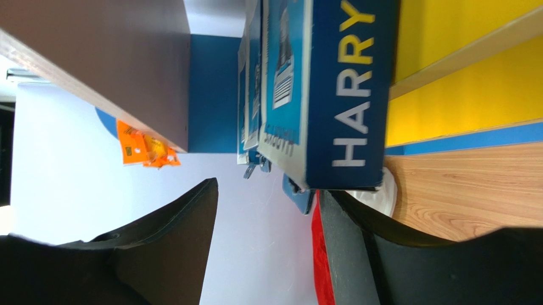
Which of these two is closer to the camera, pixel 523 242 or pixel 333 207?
pixel 523 242

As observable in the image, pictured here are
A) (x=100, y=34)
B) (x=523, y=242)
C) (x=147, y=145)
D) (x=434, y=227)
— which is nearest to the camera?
(x=523, y=242)

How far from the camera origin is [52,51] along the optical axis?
0.102 metres

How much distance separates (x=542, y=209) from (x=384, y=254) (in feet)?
1.162

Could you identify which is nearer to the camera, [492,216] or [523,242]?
[523,242]

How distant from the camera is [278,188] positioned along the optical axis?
0.903 m

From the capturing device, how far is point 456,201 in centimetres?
39.8

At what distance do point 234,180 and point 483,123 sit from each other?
0.731 metres

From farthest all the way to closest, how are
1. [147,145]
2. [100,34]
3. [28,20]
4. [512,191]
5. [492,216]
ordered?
1. [492,216]
2. [512,191]
3. [147,145]
4. [100,34]
5. [28,20]

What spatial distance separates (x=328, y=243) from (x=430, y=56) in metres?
0.086

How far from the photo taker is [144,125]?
0.220m

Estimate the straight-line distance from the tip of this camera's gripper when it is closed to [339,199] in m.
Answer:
0.049

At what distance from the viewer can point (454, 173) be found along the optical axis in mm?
402

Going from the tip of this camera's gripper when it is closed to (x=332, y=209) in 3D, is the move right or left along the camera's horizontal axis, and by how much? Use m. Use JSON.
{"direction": "right", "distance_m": 0.028}

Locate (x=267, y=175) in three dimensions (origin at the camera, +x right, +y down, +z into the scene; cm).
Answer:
(-0.2, 7.7, 89.6)

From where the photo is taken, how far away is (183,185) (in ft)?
2.787

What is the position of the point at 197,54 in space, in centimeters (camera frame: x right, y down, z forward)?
(-11.6, -15.9, 44.5)

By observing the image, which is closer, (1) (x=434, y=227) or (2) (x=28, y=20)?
(2) (x=28, y=20)

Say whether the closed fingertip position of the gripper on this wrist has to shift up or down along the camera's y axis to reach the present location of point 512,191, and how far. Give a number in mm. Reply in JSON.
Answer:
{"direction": "down", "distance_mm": 31}

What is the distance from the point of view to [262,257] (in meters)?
0.890

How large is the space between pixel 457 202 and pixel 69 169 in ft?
3.096

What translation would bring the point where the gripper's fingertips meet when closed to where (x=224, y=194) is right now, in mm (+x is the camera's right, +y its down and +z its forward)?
(-139, 120, 722)

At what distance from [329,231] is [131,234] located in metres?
0.080

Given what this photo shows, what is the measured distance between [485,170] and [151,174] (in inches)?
31.54

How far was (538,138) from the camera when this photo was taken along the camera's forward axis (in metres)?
0.292

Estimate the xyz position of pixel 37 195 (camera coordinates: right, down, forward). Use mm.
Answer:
(-661, 127, 776)

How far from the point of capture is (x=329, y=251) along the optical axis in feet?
0.397
